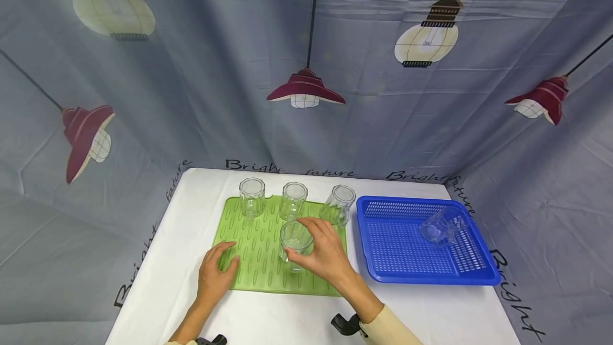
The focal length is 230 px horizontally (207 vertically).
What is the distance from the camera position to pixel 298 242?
65.2cm

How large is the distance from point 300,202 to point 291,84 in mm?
374

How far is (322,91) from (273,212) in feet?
1.449

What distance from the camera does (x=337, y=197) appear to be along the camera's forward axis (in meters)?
0.669

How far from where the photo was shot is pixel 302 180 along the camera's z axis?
0.896 meters

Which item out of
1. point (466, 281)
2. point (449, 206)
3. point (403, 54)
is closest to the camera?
point (403, 54)

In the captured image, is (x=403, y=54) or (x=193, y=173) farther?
(x=193, y=173)

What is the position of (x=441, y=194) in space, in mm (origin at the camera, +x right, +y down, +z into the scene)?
(562, 98, 903)

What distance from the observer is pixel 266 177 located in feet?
2.768

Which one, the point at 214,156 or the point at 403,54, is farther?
the point at 214,156

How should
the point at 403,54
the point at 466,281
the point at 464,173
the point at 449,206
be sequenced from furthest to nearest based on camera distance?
the point at 464,173 → the point at 449,206 → the point at 466,281 → the point at 403,54

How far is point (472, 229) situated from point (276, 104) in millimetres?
677

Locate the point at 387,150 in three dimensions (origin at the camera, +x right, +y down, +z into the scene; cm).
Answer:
(28.4, -7.8, 73.1)

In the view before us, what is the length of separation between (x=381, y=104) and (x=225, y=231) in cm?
60.4

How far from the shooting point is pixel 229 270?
56.0cm

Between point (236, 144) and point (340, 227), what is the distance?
17.41 inches

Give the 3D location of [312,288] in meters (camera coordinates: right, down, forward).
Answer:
(0.036, 0.349, 0.616)

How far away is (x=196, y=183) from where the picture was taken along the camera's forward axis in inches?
31.38

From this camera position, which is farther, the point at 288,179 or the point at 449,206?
the point at 288,179

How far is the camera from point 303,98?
0.592 meters

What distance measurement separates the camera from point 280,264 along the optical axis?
0.653m

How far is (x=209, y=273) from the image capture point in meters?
0.536

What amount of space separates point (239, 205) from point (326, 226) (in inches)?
14.56
